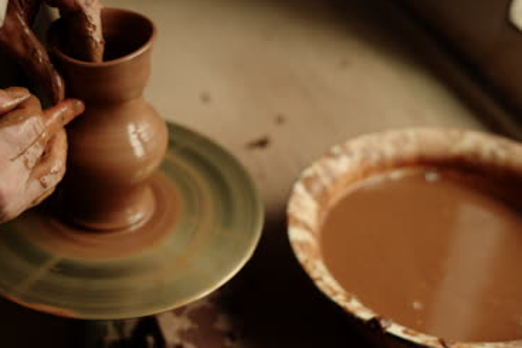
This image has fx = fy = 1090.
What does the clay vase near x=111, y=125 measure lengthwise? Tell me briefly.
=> Roughly 6.3 in at its longest.
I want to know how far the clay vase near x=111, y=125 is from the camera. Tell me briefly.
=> Roughly 31.2 in from the viewpoint.
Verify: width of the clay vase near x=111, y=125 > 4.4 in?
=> No.
